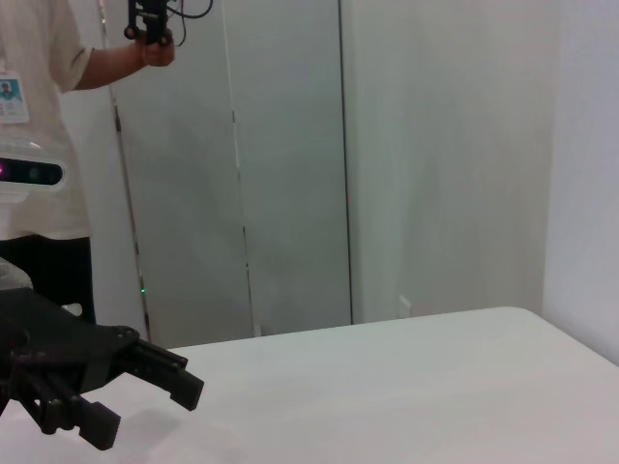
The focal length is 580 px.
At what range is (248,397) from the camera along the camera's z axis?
0.584 m

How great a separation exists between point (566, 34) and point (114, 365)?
567 mm

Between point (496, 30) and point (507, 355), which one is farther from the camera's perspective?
point (496, 30)

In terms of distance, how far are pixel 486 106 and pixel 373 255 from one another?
0.698 m

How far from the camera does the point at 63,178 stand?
14.60 inches

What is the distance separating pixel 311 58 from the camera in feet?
5.541

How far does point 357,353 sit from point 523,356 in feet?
0.600

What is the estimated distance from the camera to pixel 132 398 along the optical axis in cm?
58.9

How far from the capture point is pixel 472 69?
1079 millimetres

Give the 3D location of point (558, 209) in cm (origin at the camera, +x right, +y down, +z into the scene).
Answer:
(28.3, -2.8, 68.8)

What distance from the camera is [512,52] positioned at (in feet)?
3.163

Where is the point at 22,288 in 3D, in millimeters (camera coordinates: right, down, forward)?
(-191, 36, 386)

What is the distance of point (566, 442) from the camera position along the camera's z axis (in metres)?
0.497

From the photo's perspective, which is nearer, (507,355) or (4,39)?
(507,355)

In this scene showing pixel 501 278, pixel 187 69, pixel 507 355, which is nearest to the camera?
pixel 507 355

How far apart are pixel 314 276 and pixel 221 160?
47.2 cm

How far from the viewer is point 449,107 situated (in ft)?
3.841

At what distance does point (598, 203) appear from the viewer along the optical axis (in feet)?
2.042

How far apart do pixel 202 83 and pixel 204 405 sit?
50.92 inches

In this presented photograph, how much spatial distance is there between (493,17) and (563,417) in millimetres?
713

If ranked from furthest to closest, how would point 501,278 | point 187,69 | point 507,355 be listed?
point 187,69, point 501,278, point 507,355

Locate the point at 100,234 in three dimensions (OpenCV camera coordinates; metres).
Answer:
(-0.656, 0.002, 1.792)
